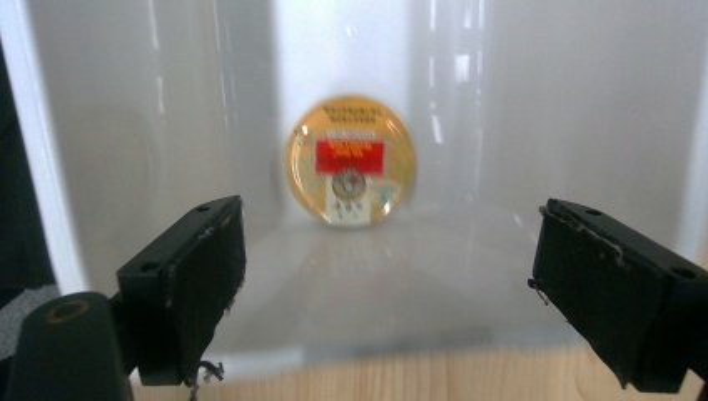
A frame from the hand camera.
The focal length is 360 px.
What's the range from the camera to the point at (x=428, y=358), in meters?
It's 0.257 meters away.
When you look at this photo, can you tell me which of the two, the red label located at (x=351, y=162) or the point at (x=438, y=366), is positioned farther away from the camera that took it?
That would be the point at (x=438, y=366).
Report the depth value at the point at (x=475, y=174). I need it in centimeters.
Looks like 22.6 centimeters.
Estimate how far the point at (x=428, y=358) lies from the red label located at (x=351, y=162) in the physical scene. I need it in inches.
roughly 5.9 inches
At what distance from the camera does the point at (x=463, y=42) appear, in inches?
Looks like 8.4 inches.
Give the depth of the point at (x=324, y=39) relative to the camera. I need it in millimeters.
The point at (x=324, y=39) sits about 206 millimeters away.
